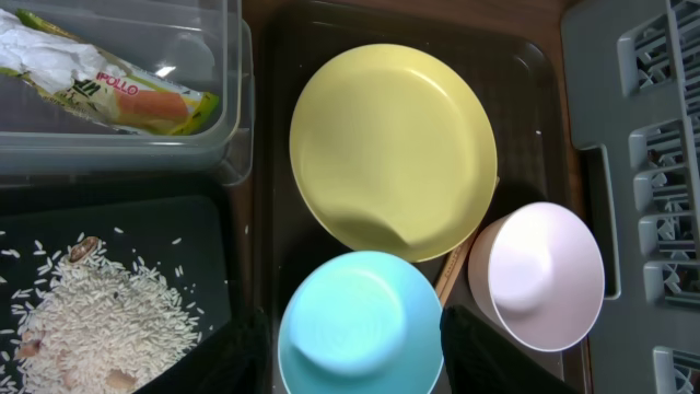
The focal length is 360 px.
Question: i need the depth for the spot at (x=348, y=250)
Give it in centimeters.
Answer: 29.2 cm

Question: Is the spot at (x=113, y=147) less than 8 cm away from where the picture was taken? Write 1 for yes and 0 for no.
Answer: 0

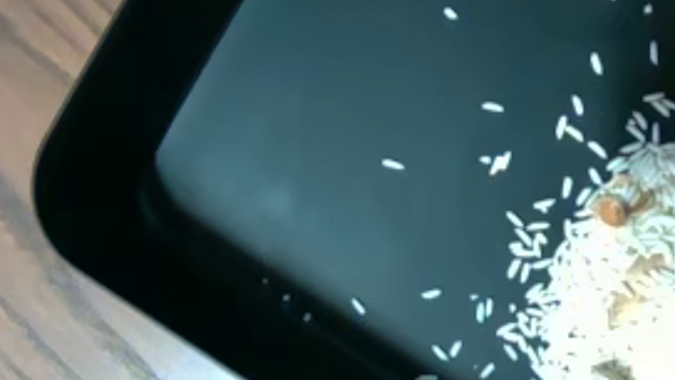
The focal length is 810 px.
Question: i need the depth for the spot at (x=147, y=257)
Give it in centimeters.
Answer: 26.0 cm

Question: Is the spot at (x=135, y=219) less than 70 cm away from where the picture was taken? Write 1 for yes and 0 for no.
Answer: 1

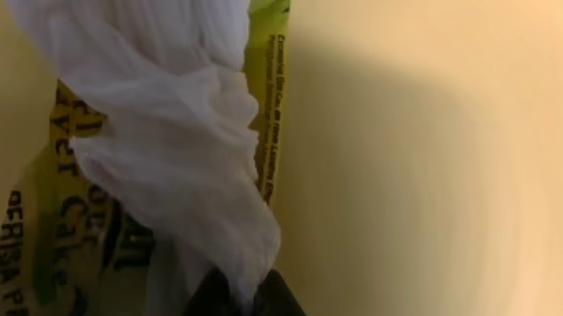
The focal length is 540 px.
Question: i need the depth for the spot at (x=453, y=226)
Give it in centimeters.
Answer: 11.4 cm

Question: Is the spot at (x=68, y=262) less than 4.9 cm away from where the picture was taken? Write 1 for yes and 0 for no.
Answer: 0

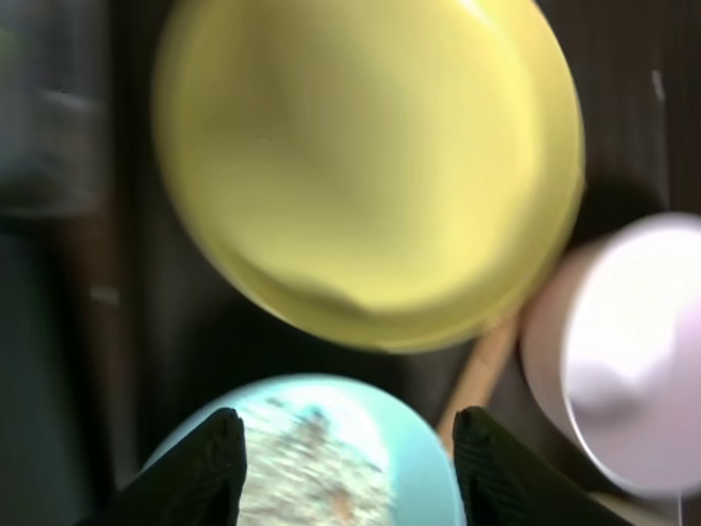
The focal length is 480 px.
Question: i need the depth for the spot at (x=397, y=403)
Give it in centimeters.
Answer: 20.3 cm

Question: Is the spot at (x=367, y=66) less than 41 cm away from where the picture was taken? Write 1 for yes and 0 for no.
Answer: 1

